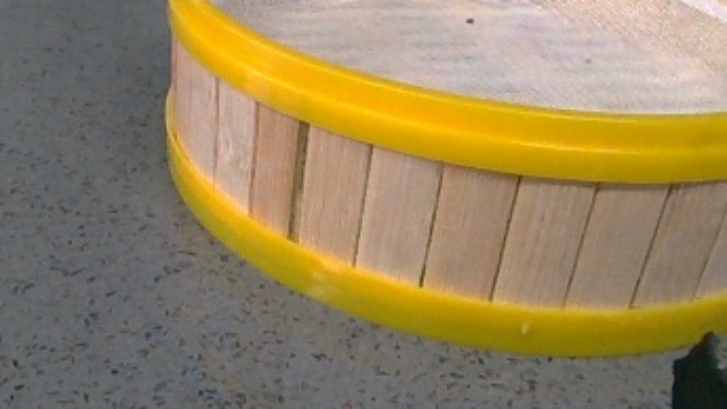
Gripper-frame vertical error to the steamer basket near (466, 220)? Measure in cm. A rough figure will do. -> down by 3
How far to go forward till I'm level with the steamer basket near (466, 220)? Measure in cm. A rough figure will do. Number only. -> 9
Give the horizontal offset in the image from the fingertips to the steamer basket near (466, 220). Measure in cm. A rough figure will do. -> right by 5
